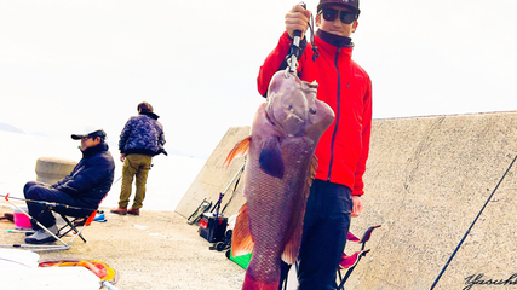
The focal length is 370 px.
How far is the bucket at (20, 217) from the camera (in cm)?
569.9
